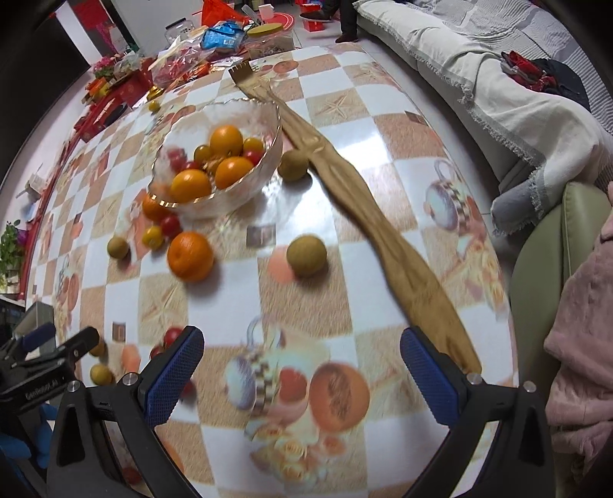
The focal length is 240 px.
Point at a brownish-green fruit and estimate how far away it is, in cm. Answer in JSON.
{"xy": [307, 253], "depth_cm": 15.2}
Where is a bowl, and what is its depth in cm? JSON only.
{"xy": [256, 118], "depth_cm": 19.9}
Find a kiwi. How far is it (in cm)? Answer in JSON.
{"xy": [292, 168], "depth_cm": 18.2}
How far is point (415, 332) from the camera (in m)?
0.095
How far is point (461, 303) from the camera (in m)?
0.137
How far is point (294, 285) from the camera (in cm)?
16.8
